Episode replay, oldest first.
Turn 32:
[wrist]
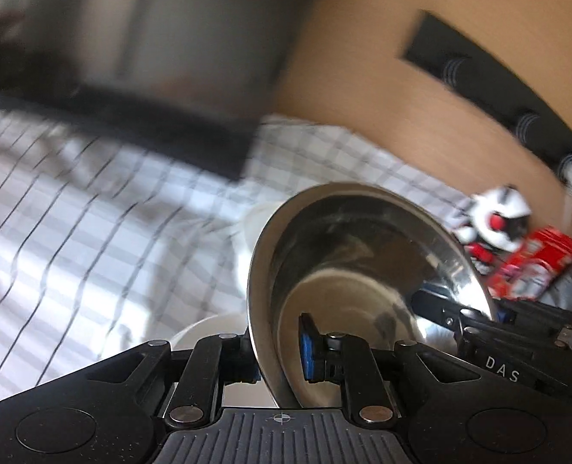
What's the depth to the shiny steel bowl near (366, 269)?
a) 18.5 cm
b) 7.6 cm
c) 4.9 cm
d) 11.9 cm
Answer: a) 18.5 cm
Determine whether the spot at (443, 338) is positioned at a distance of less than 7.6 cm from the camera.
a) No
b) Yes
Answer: a) No
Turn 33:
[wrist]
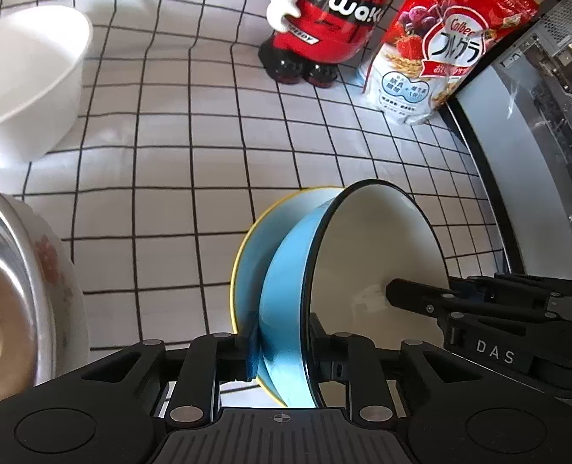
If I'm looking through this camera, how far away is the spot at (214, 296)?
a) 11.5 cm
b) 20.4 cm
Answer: b) 20.4 cm
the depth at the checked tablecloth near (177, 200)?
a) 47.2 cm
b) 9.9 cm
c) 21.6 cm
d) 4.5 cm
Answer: c) 21.6 cm
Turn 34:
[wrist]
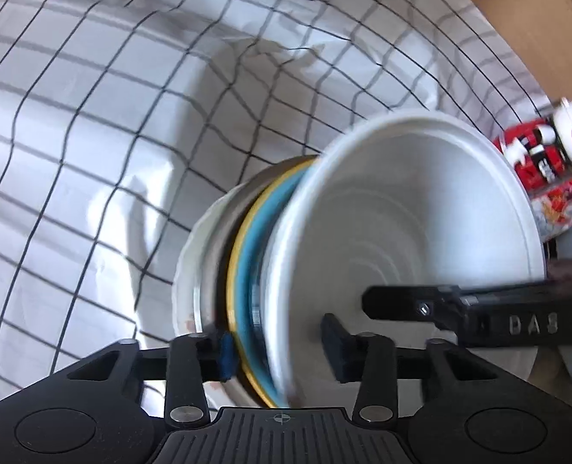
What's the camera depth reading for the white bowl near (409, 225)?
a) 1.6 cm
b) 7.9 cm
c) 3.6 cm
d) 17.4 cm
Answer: d) 17.4 cm
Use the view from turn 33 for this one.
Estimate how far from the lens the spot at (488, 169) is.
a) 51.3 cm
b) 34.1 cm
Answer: b) 34.1 cm
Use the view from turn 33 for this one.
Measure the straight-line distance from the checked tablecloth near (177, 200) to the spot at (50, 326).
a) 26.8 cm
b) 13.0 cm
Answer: b) 13.0 cm
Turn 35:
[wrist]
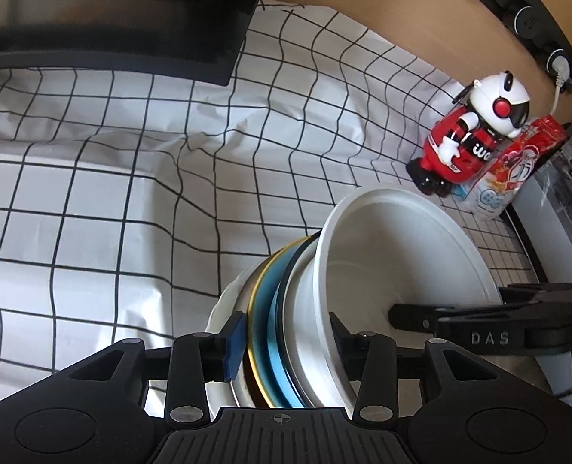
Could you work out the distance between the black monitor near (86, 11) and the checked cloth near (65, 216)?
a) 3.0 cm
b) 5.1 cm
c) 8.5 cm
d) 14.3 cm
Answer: d) 14.3 cm
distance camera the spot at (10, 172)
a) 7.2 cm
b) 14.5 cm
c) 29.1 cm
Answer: b) 14.5 cm
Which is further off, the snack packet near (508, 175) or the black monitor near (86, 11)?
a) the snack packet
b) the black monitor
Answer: a) the snack packet
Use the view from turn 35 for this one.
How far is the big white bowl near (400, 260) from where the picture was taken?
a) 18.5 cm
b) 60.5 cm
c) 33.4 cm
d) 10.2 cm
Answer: a) 18.5 cm
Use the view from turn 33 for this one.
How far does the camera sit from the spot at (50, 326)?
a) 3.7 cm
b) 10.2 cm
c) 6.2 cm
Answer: b) 10.2 cm
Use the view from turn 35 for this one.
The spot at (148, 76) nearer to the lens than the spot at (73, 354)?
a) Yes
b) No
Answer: b) No
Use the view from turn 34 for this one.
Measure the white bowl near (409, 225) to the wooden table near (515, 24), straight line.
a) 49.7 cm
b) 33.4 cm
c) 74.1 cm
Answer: b) 33.4 cm
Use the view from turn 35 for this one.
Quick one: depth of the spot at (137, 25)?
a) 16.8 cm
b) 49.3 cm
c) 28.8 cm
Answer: a) 16.8 cm
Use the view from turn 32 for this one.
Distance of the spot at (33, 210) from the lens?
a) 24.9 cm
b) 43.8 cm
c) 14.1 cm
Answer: a) 24.9 cm
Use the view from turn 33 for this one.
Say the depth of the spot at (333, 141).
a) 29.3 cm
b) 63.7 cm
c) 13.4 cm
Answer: a) 29.3 cm
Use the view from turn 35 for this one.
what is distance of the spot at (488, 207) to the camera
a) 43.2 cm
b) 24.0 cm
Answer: a) 43.2 cm
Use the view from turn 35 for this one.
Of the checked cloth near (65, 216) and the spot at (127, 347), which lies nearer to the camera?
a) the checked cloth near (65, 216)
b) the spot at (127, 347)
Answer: b) the spot at (127, 347)
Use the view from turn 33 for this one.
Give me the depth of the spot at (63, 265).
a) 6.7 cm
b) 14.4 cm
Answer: b) 14.4 cm
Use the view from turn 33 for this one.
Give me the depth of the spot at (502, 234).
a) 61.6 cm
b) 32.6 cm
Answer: b) 32.6 cm
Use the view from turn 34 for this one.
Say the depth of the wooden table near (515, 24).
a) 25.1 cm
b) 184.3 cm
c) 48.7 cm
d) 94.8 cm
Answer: a) 25.1 cm
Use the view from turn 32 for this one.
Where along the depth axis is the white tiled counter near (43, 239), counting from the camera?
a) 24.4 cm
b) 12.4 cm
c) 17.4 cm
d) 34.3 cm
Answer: a) 24.4 cm
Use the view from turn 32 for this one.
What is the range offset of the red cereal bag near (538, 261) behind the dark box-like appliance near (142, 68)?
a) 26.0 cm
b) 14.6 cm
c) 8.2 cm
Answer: c) 8.2 cm
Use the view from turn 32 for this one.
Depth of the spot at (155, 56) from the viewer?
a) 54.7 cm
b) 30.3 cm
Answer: b) 30.3 cm
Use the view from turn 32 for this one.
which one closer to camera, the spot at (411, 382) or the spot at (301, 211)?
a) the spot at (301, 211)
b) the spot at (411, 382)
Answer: b) the spot at (411, 382)
